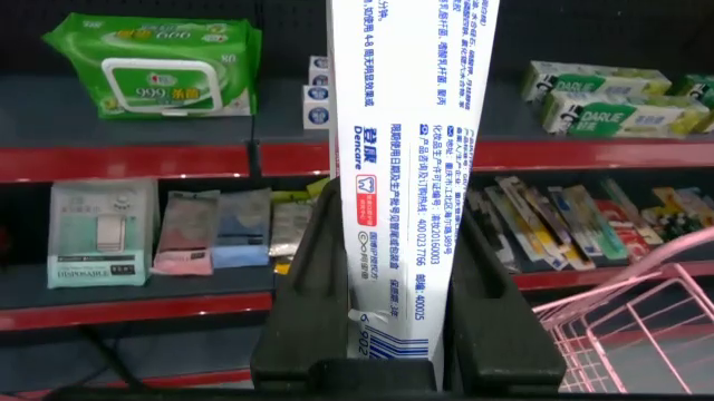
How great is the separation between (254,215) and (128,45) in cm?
49.9

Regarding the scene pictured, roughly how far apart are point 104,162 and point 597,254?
1.03m

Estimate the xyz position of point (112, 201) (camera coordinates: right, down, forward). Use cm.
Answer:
(-49.3, -0.2, 76.0)

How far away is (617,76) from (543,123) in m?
0.16

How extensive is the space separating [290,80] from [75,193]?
53.4 centimetres

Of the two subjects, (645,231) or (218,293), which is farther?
(645,231)

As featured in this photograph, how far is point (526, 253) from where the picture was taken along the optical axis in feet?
2.88

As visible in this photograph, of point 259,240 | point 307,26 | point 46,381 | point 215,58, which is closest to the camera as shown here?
point 215,58

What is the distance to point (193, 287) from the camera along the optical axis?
0.78 meters

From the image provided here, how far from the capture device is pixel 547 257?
0.87m

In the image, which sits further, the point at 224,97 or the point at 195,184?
the point at 195,184

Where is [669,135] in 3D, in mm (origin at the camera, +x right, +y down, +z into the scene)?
(480, -101, 550)

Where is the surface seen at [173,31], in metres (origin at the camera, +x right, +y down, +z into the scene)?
(-0.203, -0.195, 0.420)

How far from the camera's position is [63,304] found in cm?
73.4

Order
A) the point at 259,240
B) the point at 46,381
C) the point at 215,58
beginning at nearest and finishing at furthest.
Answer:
1. the point at 215,58
2. the point at 259,240
3. the point at 46,381

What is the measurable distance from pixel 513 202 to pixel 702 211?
0.56 meters

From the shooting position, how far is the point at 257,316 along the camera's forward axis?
1.14 meters

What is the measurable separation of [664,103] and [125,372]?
1.33 meters

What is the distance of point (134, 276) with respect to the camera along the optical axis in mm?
755

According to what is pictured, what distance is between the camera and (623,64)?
77.2cm

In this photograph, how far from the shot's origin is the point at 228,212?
2.796 feet

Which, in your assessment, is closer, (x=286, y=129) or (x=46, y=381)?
(x=286, y=129)

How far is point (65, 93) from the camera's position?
496 millimetres
